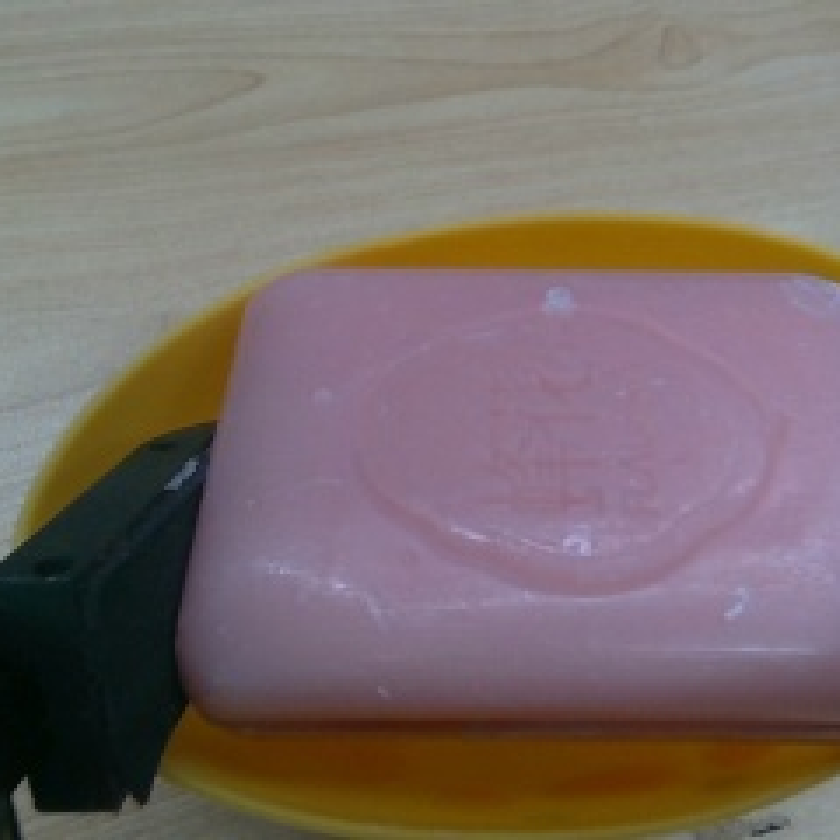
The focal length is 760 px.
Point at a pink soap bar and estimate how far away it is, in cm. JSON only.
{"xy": [561, 523], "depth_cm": 7.3}
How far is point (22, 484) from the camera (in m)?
0.140
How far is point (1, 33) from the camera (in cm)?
17.6
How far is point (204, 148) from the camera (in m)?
0.170
